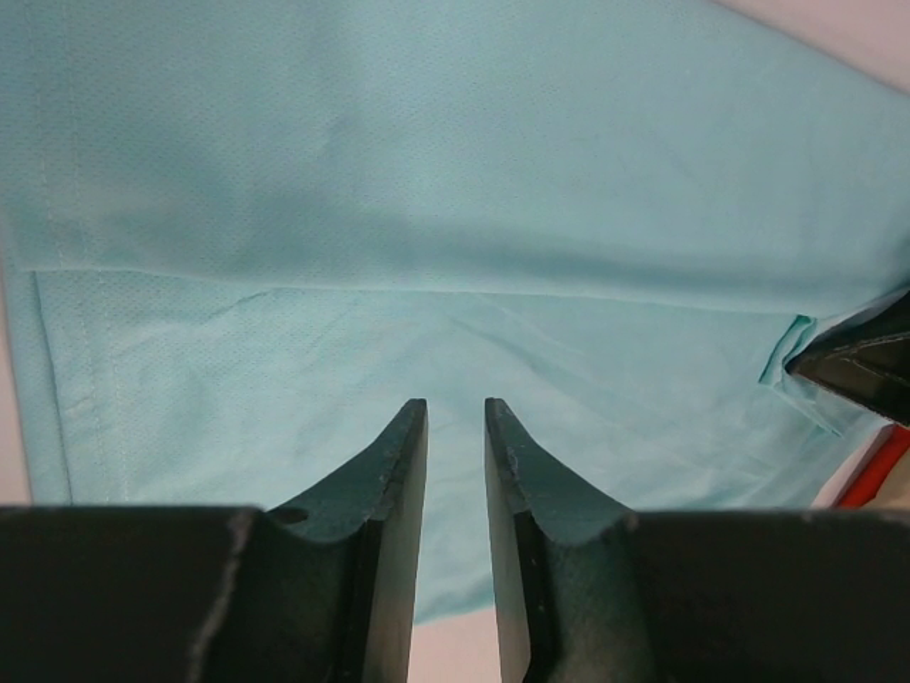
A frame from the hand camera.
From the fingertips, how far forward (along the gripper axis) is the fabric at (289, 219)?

6.0 centimetres.

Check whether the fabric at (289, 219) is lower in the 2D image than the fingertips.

No.

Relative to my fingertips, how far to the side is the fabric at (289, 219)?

5.1 centimetres to the left.

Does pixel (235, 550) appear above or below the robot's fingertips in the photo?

Below.

